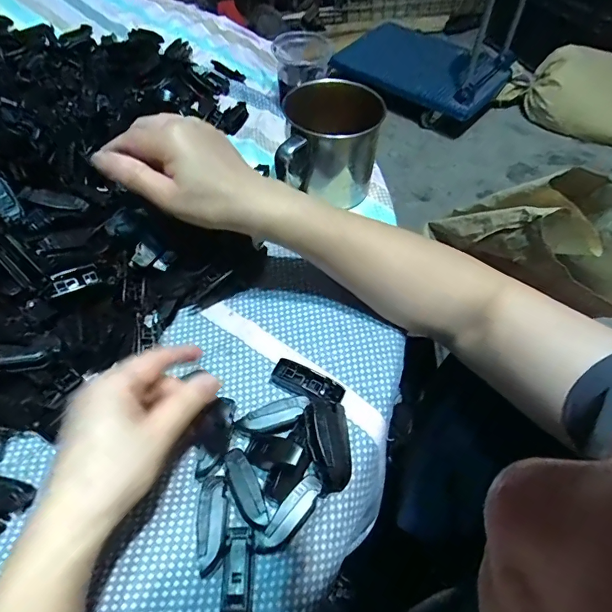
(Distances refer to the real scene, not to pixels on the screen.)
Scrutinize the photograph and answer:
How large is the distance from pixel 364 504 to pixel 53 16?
0.82 meters

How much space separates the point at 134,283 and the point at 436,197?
1.50 meters

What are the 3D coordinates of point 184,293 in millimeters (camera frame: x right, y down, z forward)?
(-101, -10, 356)

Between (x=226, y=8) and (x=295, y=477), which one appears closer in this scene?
(x=295, y=477)

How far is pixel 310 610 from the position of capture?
0.25 m

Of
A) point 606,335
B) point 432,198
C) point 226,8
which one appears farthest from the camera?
point 226,8

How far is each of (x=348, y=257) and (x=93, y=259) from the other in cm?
19.4

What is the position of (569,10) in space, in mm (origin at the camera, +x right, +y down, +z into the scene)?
(1083, -1213, 1754)

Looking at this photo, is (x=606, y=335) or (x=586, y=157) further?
(x=586, y=157)

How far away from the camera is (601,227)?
0.78 metres

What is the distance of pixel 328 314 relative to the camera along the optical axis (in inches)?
14.37

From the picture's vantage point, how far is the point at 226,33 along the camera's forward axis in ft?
2.15

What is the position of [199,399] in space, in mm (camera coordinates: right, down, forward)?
(-64, 56, 255)

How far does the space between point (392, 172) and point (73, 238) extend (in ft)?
4.98

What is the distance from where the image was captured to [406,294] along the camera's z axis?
0.33 m

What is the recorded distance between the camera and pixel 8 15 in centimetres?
66.0

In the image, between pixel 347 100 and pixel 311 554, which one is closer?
pixel 311 554

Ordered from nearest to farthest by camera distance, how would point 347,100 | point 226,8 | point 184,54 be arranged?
point 347,100 → point 184,54 → point 226,8

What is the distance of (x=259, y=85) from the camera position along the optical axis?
56.6 cm

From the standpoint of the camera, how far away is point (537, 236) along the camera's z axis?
2.469ft

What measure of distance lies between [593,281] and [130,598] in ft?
3.04

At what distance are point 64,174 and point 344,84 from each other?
0.26 m

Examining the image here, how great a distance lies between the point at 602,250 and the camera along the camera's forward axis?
79.6 cm
